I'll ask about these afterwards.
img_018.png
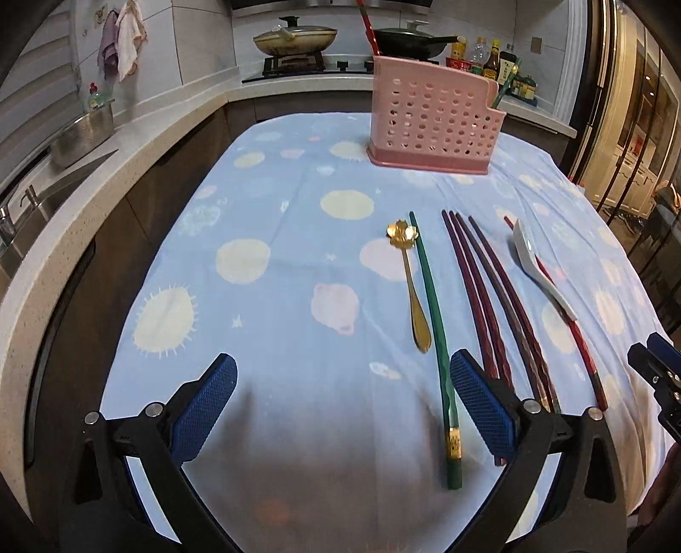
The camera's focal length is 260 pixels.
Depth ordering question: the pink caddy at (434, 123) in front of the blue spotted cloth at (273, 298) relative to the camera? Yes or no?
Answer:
No.
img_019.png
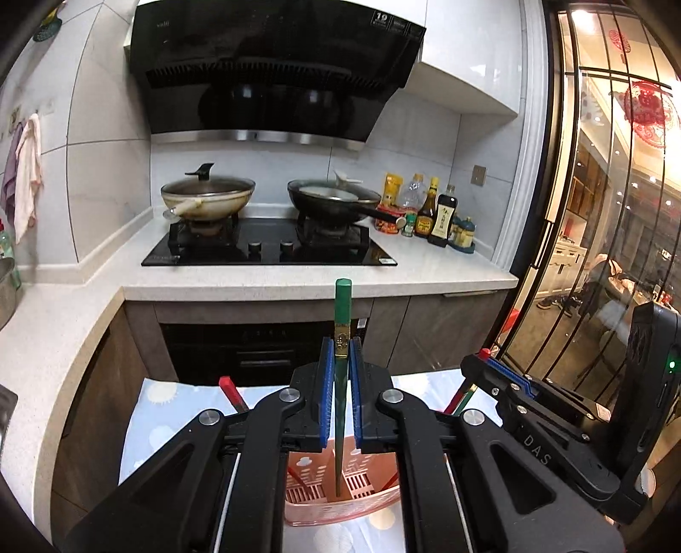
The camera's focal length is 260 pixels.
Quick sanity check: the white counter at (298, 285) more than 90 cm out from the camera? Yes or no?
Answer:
No.
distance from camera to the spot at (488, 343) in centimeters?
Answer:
~105.9 cm.
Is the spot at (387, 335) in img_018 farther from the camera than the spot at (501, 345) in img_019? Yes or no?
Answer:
No.
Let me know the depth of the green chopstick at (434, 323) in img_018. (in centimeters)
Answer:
~17.5 cm.
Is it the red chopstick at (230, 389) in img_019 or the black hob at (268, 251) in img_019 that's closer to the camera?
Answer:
The red chopstick.
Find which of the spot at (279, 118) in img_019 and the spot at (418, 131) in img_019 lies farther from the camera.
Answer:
The spot at (418, 131) in img_019.
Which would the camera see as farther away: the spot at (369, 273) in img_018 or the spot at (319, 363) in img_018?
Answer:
The spot at (369, 273) in img_018.
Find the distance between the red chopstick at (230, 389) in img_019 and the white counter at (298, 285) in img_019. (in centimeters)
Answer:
~48.1 cm.
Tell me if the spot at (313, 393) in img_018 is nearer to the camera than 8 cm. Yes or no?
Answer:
No.
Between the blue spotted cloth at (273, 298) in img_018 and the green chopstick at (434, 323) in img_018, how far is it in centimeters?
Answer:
~11.8 cm.
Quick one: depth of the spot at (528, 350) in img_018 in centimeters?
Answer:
~15.6 cm.
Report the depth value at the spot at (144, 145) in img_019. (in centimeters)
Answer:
~71.8 cm.
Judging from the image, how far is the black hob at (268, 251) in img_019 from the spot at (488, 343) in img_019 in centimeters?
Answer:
~102.8 cm.
